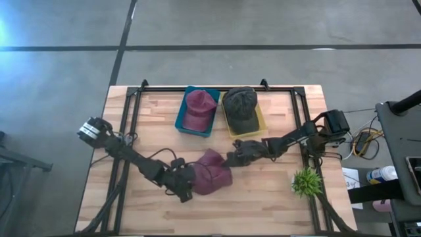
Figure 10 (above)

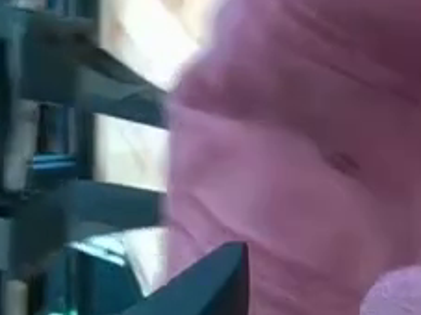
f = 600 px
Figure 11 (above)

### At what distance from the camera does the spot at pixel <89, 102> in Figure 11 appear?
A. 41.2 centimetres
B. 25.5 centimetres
B. 25.5 centimetres

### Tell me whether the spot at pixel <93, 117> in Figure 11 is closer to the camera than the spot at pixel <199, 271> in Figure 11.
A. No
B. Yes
A. No

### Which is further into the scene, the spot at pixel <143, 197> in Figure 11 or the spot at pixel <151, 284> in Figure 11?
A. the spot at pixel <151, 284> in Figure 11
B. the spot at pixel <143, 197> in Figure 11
A. the spot at pixel <151, 284> in Figure 11

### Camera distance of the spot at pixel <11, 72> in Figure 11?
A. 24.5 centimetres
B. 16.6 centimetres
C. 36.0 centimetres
A. 24.5 centimetres

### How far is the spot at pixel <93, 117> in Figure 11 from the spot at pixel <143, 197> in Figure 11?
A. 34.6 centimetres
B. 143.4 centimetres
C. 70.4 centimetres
A. 34.6 centimetres

